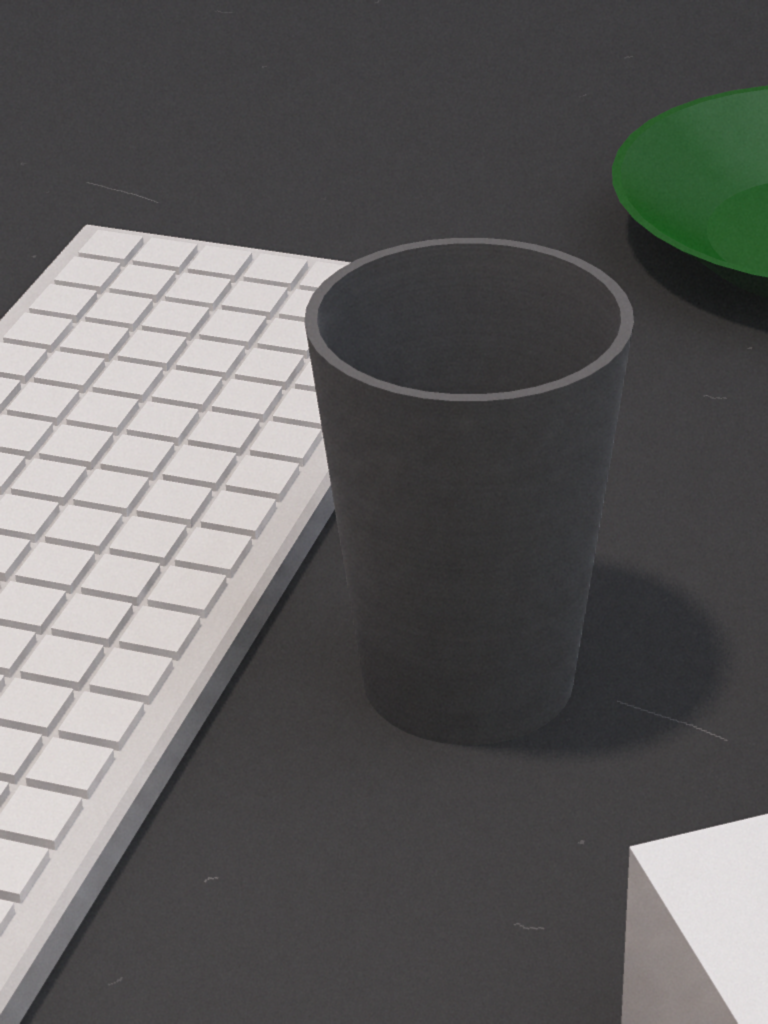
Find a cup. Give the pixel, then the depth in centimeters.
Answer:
(468, 473), 60.3 centimeters

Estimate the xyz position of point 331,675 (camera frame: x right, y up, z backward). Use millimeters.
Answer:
(-14, -43, -685)

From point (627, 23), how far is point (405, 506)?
0.468m

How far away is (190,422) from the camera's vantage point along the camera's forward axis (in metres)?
0.759

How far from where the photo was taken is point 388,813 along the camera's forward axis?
639 millimetres

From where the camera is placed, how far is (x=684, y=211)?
880mm

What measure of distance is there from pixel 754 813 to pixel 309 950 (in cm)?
11.7

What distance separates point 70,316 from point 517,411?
256 millimetres

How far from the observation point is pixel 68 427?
0.757 metres

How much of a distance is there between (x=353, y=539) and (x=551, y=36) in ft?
1.433

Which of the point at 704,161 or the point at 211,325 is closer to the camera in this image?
the point at 211,325

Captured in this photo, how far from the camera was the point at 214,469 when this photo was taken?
737 mm

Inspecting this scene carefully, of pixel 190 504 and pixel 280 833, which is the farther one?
pixel 190 504

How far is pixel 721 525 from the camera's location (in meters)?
0.739

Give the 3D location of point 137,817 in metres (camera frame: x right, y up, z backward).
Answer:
(-0.059, -0.074, -0.630)

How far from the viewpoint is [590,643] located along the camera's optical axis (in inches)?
27.34

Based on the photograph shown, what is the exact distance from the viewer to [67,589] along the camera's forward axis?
693mm

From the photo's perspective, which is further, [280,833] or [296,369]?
[296,369]
